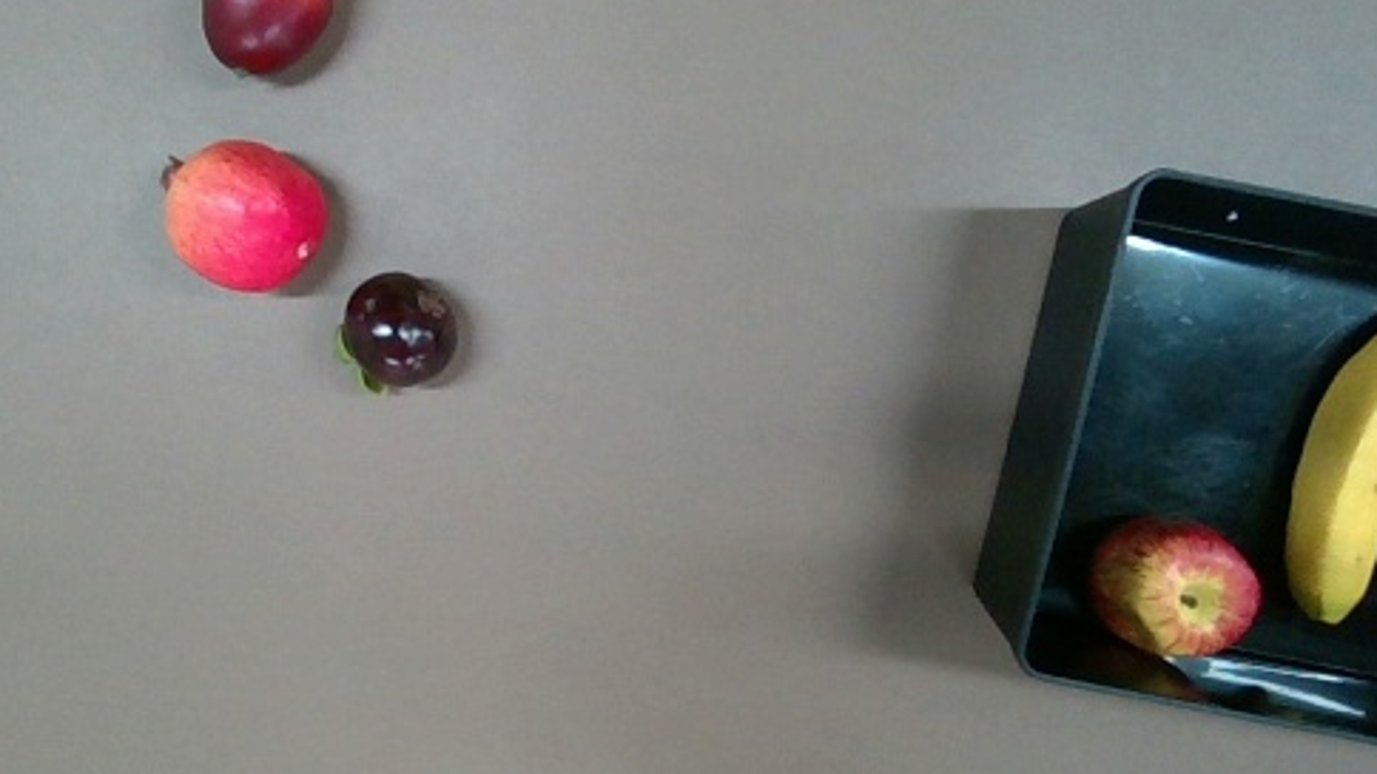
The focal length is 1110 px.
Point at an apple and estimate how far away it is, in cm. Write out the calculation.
Pixel: (1170, 587)
Opposite edges: (1175, 522), (1175, 658)
Size in pixels = 658 - 522 = 136 px
Real size ≈ 6.9 cm
Distance = focal length × real size / size in pixels = 1110 × 6.9 / 136 = 56.3 cm
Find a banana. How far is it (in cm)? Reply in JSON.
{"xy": [1367, 459], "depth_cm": 56.1}
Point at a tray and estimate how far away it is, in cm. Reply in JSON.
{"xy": [1159, 371], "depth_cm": 60.0}
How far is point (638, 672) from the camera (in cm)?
63.8
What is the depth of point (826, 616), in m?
0.628
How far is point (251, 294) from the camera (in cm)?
62.0
